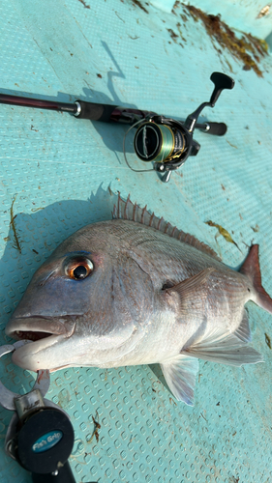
- what depth is the seaweed debris @ 14,225 at
I need it in cm. Format: JSON
- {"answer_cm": 48.1}
